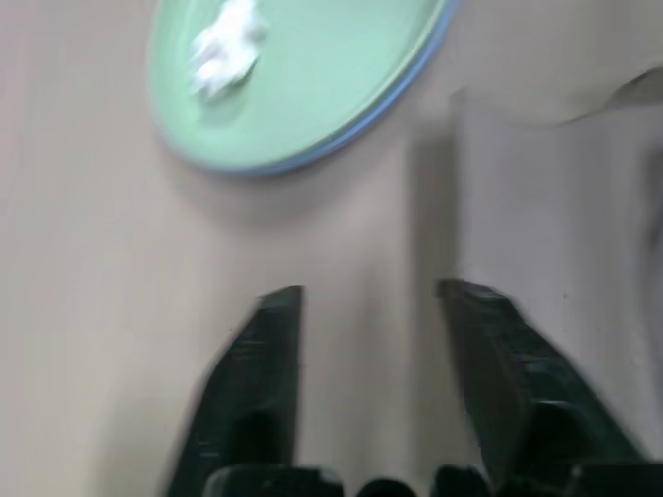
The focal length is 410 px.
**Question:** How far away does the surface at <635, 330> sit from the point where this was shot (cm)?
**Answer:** 14.5

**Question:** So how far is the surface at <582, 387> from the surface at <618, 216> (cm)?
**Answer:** 12.3

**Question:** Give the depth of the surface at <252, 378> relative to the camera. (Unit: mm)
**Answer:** 67

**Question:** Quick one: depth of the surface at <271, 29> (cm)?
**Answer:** 25.6

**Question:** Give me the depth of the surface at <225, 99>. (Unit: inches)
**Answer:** 10.1

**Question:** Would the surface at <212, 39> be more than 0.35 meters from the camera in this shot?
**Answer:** No.

